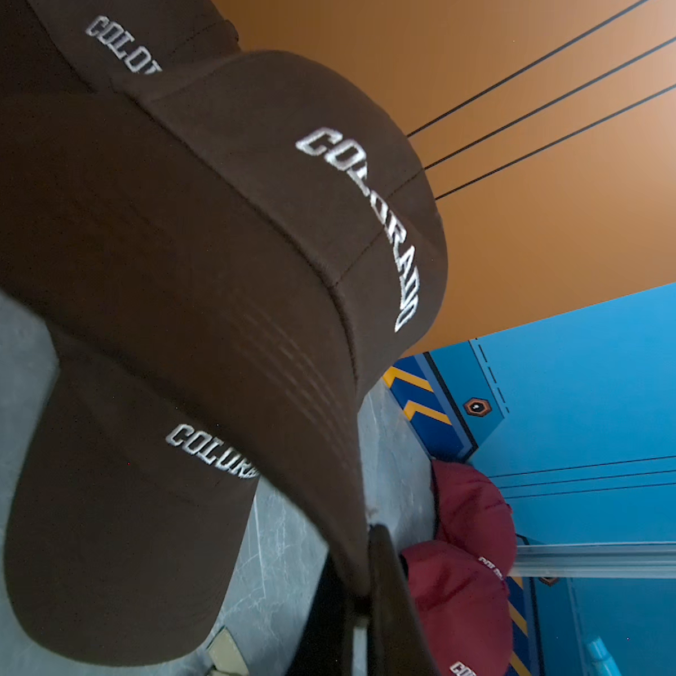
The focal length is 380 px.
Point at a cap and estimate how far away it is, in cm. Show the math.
Location: (474, 510)
Edge pixels: (438, 519), (511, 515)
Span in the image = sqrt((511 - 438)^2 + (519 - 515)^2) = 73 px
Physical span ≈ 12.6 cm
Depth = focal length * physical span / span in the image = 380 * 12.6 / 73 = 65.6 cm
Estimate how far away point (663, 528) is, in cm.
73.9
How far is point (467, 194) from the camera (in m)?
0.441
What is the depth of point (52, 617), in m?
0.194
